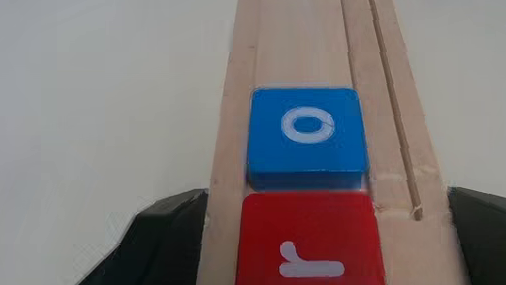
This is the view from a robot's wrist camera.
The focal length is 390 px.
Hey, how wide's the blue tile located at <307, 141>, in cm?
3.1
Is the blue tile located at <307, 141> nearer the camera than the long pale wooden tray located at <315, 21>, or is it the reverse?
blue tile
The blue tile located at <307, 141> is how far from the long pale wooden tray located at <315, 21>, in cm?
6.7
